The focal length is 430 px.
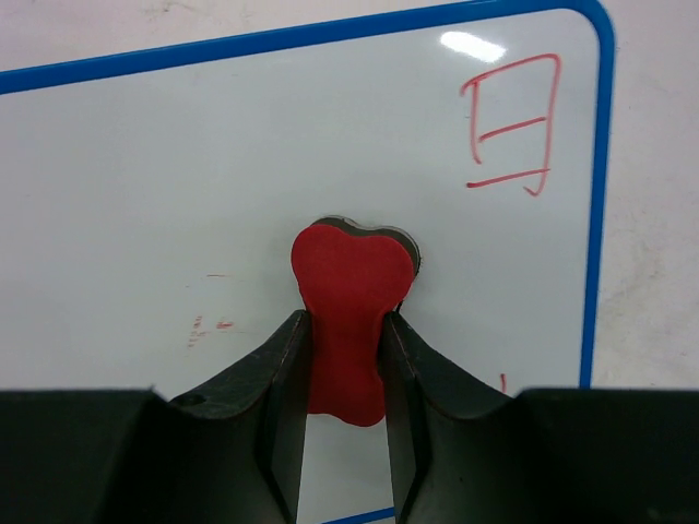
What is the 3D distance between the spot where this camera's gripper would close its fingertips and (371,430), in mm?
64

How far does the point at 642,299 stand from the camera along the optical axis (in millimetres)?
264

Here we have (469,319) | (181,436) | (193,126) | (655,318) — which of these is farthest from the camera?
(655,318)

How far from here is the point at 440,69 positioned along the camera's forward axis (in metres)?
0.136

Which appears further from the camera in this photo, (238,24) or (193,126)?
(238,24)

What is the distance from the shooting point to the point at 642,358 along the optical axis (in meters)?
0.255

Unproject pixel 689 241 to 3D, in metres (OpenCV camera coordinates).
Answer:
(0.222, -0.012, 0.275)

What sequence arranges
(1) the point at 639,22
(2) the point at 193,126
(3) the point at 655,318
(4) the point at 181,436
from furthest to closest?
(1) the point at 639,22 → (3) the point at 655,318 → (2) the point at 193,126 → (4) the point at 181,436

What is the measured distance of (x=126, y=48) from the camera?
301 mm

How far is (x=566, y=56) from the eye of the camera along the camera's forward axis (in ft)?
0.460

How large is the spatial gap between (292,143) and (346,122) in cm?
1.9

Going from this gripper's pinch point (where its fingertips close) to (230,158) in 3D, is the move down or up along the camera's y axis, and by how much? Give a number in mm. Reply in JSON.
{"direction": "up", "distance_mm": 51}

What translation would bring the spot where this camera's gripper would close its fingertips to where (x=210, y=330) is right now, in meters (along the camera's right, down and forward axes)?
(-0.049, 0.007, 0.012)

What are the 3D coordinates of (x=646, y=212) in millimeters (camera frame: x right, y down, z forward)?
(196, -32, 280)

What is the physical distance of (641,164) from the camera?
0.289 m

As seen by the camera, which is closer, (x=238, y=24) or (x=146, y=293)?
(x=146, y=293)

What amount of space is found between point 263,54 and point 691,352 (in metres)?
0.290

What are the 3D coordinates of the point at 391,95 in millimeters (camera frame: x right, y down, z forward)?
(14, -53, 136)

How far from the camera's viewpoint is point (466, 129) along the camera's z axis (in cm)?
14.4

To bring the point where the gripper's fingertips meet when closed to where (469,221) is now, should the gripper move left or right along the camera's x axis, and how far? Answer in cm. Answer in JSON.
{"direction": "right", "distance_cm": 4.7}

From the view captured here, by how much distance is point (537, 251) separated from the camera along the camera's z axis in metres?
0.166

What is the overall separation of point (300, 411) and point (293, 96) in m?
0.094

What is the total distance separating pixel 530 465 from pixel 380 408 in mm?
111

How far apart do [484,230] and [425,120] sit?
0.046 metres

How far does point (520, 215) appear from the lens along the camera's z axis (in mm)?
159
